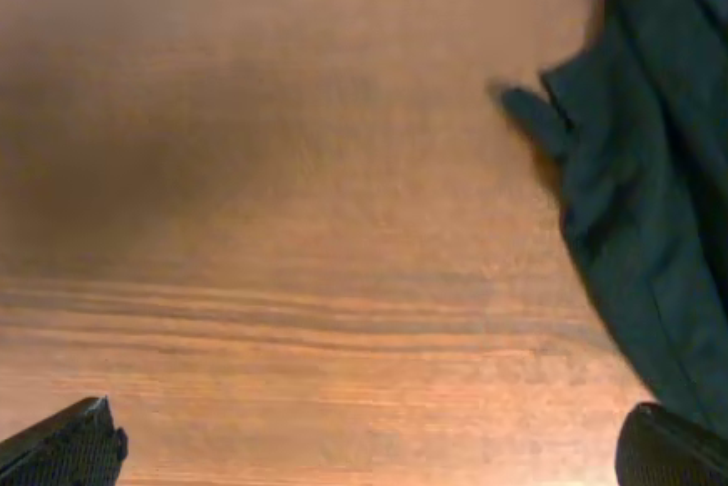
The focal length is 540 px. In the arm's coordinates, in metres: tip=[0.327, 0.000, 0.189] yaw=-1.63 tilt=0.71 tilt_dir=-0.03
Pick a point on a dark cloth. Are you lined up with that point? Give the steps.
Dark cloth: at (718, 124)
Spot straight below the gripper: (378, 403)
Error right in the image ≈ 0.190 m
Error up in the image ≈ 0.151 m
Image right, in the arm's axes = (cos(yaw), sin(yaw)) = (cos(-1.63), sin(-1.63)) = (-0.059, -0.998)
Image up, in the arm's axes = (-sin(yaw), cos(yaw)) = (0.998, -0.059)
Move = error right · image right + error up · image up = 0.190 · (-0.059, -0.998) + 0.151 · (0.998, -0.059) = (0.139, -0.199) m
Target = tip + move = (0.327, 0.000) + (0.139, -0.199) = (0.466, -0.199) m
Length of the move = √(0.139² + (-0.199)²) = 0.243 m
Lined up (within 0.02 m)? 0.243 ≥ 0.02, so no
